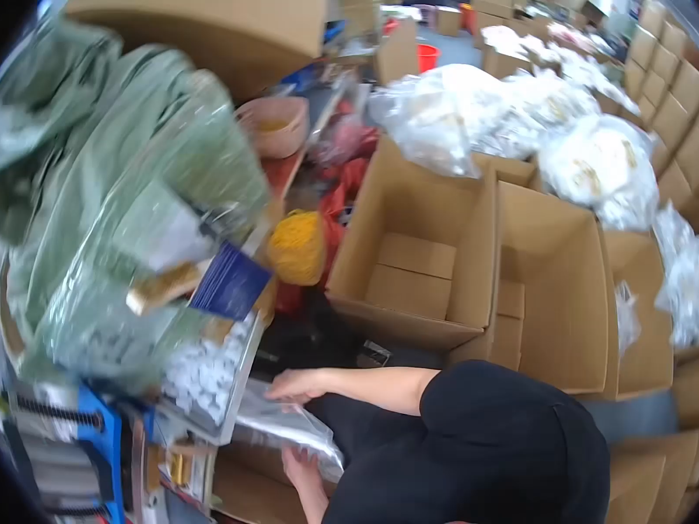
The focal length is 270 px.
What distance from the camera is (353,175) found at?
1060mm

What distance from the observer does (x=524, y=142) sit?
0.70 meters

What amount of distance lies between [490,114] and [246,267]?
0.83 meters

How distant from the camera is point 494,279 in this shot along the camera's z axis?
54.4cm

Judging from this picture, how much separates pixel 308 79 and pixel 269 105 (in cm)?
29.5

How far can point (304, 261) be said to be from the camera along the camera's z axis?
419mm

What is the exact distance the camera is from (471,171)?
0.71 metres

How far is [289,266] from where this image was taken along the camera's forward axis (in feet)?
1.37

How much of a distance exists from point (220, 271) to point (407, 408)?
12.60 inches

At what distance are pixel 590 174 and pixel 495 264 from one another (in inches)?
20.01

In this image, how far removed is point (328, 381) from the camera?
439 mm

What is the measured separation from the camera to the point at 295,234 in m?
0.42

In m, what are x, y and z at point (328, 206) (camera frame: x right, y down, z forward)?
(-0.075, -0.199, 0.953)

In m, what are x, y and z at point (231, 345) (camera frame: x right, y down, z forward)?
(-0.210, 0.147, 0.426)

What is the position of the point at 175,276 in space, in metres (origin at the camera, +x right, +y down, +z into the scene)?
(-0.173, 0.015, 0.226)

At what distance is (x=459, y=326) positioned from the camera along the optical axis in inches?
20.21

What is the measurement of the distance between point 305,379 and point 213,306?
0.25 meters
